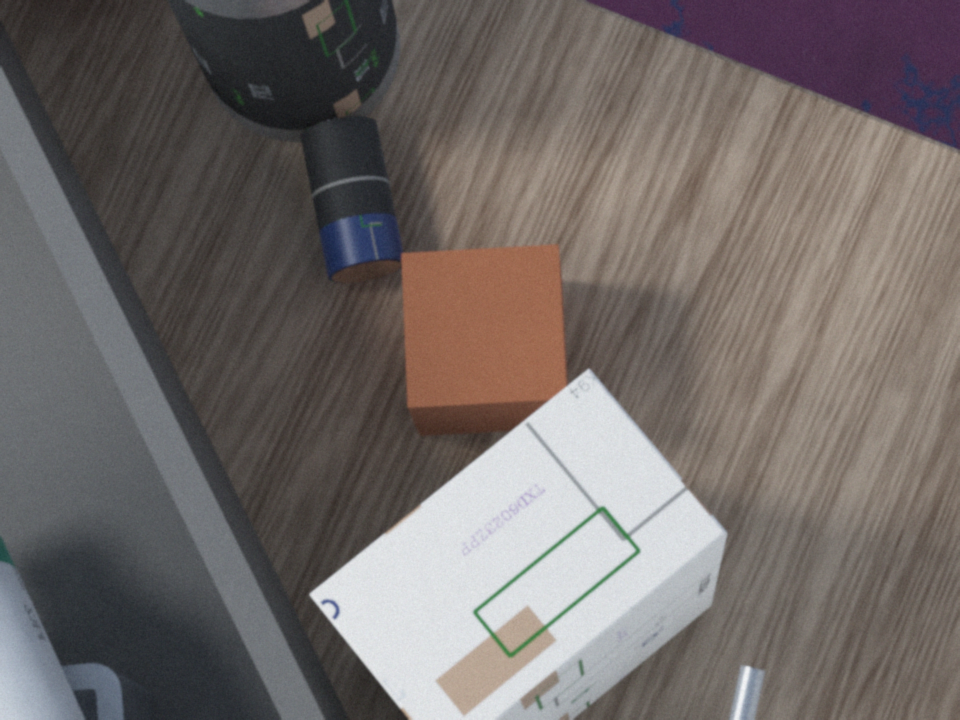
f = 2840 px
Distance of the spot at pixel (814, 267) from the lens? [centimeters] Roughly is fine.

94 centimeters.

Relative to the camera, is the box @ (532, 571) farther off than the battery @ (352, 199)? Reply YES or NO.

NO.

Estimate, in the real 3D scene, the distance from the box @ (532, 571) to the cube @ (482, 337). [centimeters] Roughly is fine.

15 centimeters.

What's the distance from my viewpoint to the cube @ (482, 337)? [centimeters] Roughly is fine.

89 centimeters.

